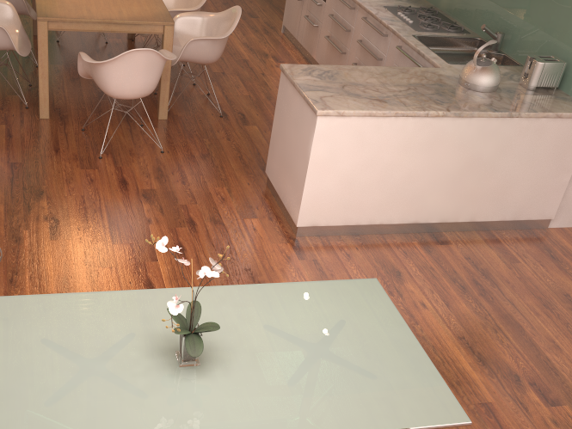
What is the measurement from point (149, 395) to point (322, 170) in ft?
7.55

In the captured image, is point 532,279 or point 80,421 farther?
point 532,279

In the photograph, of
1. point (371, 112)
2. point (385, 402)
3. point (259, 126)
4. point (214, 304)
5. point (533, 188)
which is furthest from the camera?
point (259, 126)

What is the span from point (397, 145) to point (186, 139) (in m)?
1.89

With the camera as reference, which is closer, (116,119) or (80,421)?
(80,421)

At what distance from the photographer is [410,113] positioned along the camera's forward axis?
185 inches

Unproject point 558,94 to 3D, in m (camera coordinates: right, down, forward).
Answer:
(1.83, -0.81, 5.34)

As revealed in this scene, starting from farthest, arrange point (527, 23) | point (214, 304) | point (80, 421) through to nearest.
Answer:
point (527, 23) > point (214, 304) > point (80, 421)

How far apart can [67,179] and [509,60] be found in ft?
11.1

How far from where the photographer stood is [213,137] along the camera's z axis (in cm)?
609

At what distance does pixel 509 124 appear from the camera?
4966 millimetres

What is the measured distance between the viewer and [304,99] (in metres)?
4.67

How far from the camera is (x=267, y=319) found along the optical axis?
326 cm

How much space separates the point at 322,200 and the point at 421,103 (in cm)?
85

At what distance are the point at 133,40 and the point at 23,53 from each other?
80.8 inches

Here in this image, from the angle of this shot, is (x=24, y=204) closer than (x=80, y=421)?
No

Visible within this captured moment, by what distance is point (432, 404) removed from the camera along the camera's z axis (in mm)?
2971

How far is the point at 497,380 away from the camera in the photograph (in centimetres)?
404

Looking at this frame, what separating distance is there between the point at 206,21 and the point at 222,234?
2.41 meters

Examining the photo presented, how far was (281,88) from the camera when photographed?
16.8 ft

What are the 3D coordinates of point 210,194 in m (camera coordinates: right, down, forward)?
(-0.53, -0.14, 5.27)

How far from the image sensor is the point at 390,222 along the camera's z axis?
511cm

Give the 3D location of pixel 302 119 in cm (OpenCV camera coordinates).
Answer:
(10, -59, 476)
